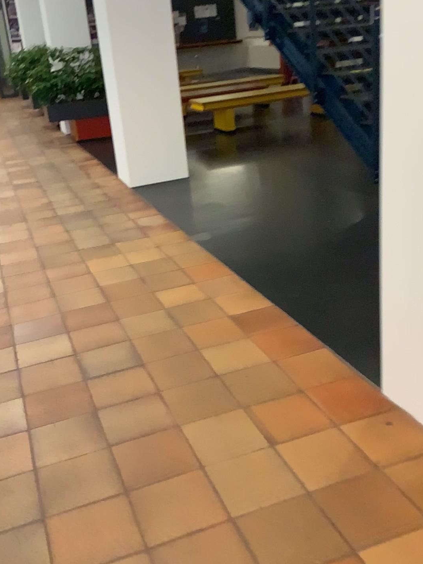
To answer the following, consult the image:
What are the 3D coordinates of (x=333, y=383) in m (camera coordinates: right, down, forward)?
(0.47, 0.39, 2.48)

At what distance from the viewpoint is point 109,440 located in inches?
88.9

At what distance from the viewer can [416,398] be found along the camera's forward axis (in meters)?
2.14

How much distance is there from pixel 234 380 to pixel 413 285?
856 millimetres

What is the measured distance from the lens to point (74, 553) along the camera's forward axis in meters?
1.80

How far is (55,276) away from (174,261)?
2.40ft

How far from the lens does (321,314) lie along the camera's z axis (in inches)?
119

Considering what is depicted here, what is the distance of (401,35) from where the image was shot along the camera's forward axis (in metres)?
1.80

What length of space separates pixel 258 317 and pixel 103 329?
757 millimetres

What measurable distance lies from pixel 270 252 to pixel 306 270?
15.2 inches

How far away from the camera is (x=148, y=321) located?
3.15m

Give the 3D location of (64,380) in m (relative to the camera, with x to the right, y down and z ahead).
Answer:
(-0.62, 0.41, 2.67)

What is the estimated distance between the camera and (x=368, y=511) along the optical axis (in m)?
1.85

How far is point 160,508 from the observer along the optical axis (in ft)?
6.31

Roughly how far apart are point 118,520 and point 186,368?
86cm

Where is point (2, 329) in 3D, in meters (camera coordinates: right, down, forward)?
(-1.06, 0.24, 3.19)

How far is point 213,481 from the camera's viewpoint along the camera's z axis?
6.59 feet
